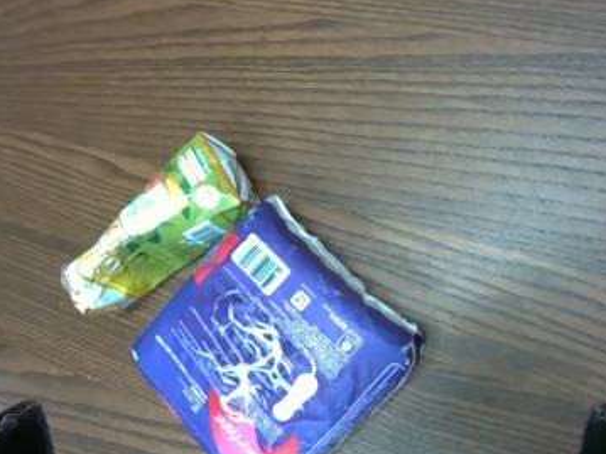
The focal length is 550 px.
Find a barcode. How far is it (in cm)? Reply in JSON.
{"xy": [255, 259], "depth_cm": 29.9}
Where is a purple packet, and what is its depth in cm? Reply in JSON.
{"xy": [274, 351], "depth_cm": 29.0}
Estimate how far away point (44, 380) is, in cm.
41.1
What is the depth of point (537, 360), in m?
0.306
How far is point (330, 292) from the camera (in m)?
0.289
